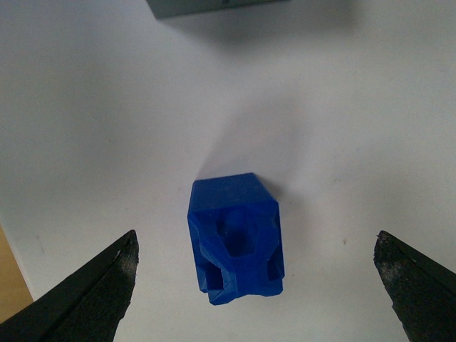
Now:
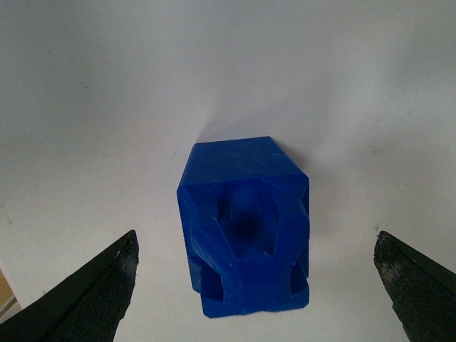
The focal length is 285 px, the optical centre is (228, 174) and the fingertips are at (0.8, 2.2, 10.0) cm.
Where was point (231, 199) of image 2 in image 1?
[225, 220]
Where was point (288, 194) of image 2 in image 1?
[265, 215]
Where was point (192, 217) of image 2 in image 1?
[199, 233]
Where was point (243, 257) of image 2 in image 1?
[235, 256]
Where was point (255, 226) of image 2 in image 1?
[243, 239]
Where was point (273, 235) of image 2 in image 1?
[254, 240]
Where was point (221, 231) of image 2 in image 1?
[220, 240]
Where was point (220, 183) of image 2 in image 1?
[217, 209]
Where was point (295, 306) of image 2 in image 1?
[273, 291]
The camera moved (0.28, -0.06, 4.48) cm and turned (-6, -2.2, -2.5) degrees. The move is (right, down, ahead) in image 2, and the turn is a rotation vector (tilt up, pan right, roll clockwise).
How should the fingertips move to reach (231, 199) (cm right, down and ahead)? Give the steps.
In image 1: (225, 220)
Lens distortion: small
Without the rotation = (225, 220) rotated by (6, 2.2, 2.5) degrees = (235, 190)
Disparity in y = 190 − 199 = -9 px, too small to triangulate
Depth by eye ≈ 9.7 cm
Right of the camera = (x − centre x) × depth / focal length = (231 − 228) × 9.7 / 285 = 0.1 cm
Down from the camera = (y − centre y) × depth / focal length = (199 − 174) × 9.7 / 285 = 0.9 cm
From the fingertips = (right, down, depth) − fingertips = (0.1, 0.9, 9.7) − (0.8, 2.2, 10.0) = (-0.7, -1.3, -0.3) cm
Between the fingers? maybe
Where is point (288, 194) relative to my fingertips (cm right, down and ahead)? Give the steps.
In image 1: (265, 215)
Lens distortion: small
Without the rotation = (265, 215) rotated by (6, 2.2, 2.5) degrees = (275, 187)
Disparity in x = 275 − 288 = -13 px
Pixels from centre = 275 − 228 = 47 px
Depth = (focal length × move right − pixels from centre × move ahead) / disparity = (285 × 0.28 − 47 × 4.48) / (-13) = (79.8 − 210.56) / (-13) = -130.76 / (-13) = 10.1 cm
Right of the camera = (x − centre x) × depth / focal length = (288 − 228) × 10.1 / 285 = 2.1 cm
Down from the camera = (y − centre y) × depth / focal length = (194 − 174) × 10.1 / 285 = 0.7 cm
From the fingertips = (right, down, depth) − fingertips = (2.1, 0.7, 10.1) − (0.8, 2.2, 10.0) = (1.3, -1.5, 0.1) cm
Between the fingers? maybe
